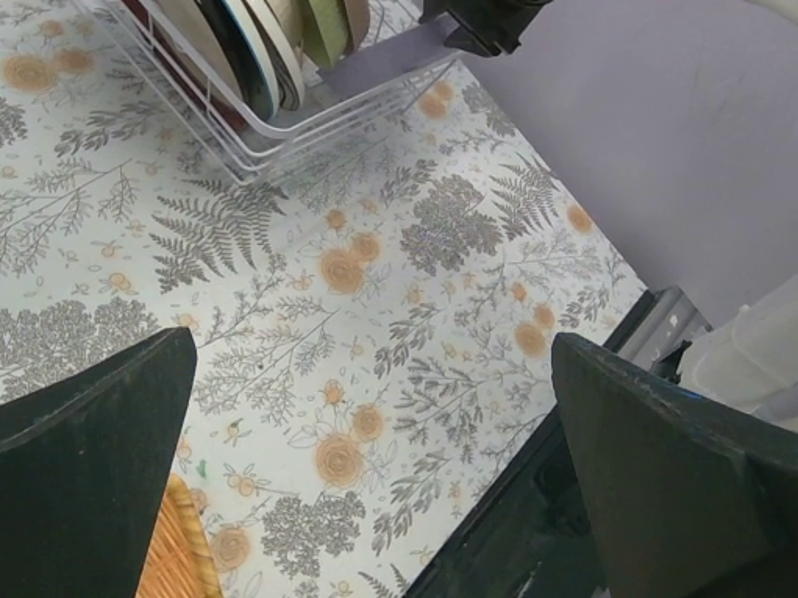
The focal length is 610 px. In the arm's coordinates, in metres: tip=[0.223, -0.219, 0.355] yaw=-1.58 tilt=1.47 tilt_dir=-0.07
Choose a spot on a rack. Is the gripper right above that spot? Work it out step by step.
Rack: at (261, 150)
Where the gripper would land: (131, 542)
Gap right in the image ≈ 0.030 m
Gap up in the image ≈ 0.298 m
Image right, in the arm's axes = (cos(yaw), sin(yaw)) = (cos(-1.58), sin(-1.58)) = (-0.009, -1.000)
Image up, in the arm's axes = (-sin(yaw), cos(yaw)) = (1.000, -0.009)
Move = gap right × image right + gap up × image up = 0.030 × (-0.009, -1.000) + 0.298 × (1.000, -0.009) = (0.298, -0.033) m
Goal = tip + move = (0.223, -0.219) + (0.298, -0.033) = (0.521, -0.252) m
Length of the move = √(0.298² + (-0.033)²) = 0.300 m
Lined up (within 0.02 m)? 0.300 ≥ 0.02, so no
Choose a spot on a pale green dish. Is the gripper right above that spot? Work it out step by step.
Pale green dish: at (324, 28)
Where the gripper would land: (131, 542)
Gap right in the image ≈ 0.045 m
Gap up in the image ≈ 0.367 m
Image right, in the arm's axes = (cos(yaw), sin(yaw)) = (cos(-1.58), sin(-1.58)) = (-0.009, -1.000)
Image up, in the arm's axes = (-sin(yaw), cos(yaw)) = (1.000, -0.009)
Move = gap right × image right + gap up × image up = 0.045 × (-0.009, -1.000) + 0.367 × (1.000, -0.009) = (0.367, -0.048) m
Goal = tip + move = (0.223, -0.219) + (0.367, -0.048) = (0.590, -0.267) m
Length of the move = √(0.367² + (-0.048)²) = 0.370 m
Lined up (within 0.02 m)? 0.370 ≥ 0.02, so no
